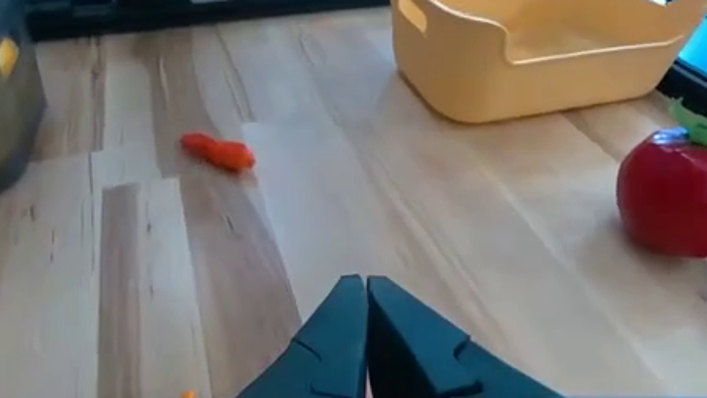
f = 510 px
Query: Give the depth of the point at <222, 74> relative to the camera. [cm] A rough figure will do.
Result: About 40 centimeters.
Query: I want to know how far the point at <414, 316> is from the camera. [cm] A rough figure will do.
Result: About 8 centimeters.
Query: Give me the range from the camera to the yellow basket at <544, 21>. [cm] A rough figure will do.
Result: About 46 centimeters.
